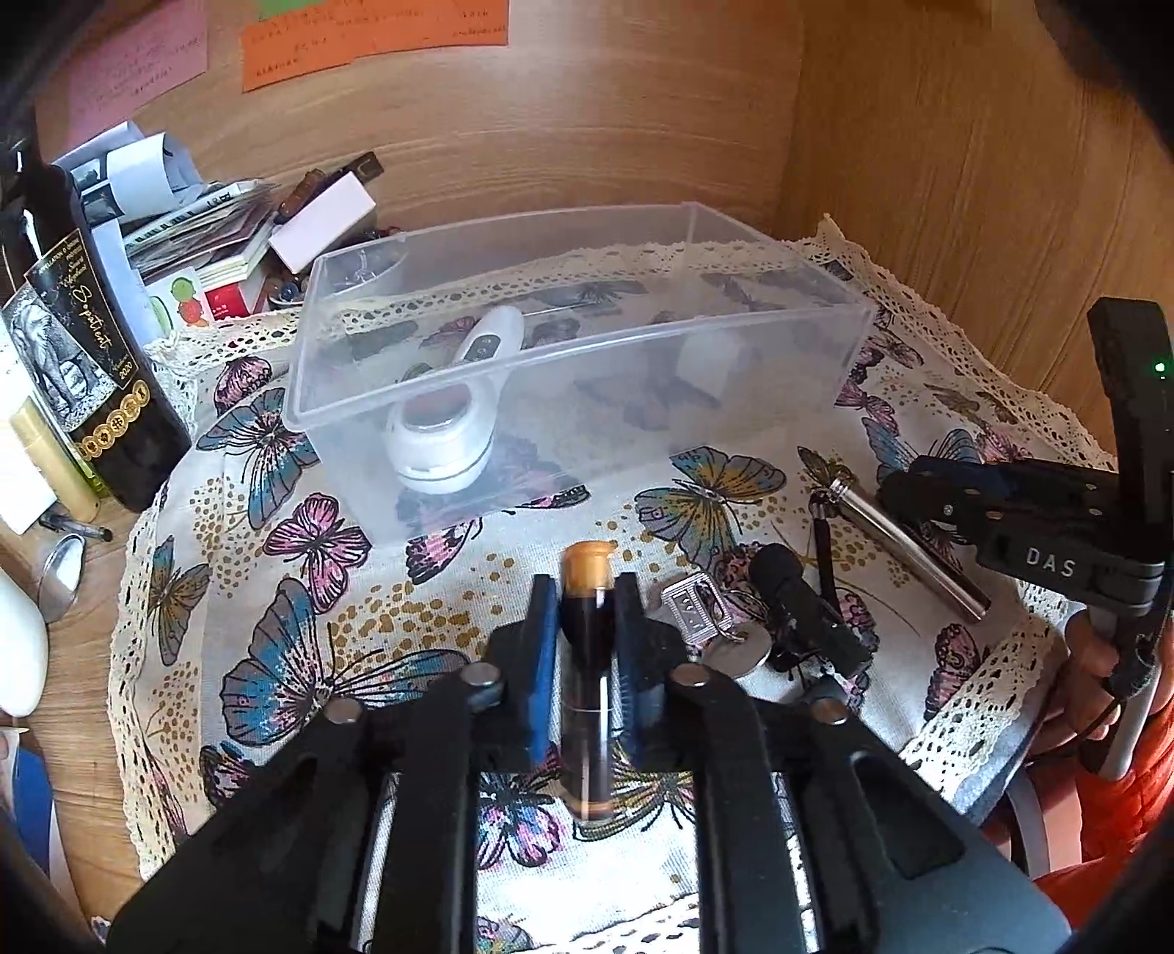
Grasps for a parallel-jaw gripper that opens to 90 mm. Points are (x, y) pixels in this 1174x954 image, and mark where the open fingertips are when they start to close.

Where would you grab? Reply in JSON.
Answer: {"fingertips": [[754, 638], [832, 602]]}

